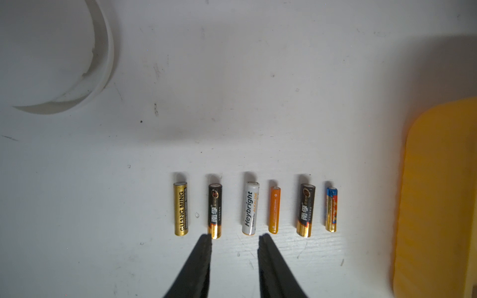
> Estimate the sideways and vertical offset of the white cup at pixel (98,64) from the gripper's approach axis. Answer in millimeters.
left: 123mm / up: 82mm
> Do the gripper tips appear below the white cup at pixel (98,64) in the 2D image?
yes
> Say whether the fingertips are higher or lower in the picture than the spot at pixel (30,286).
higher
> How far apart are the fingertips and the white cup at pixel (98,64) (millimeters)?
179mm
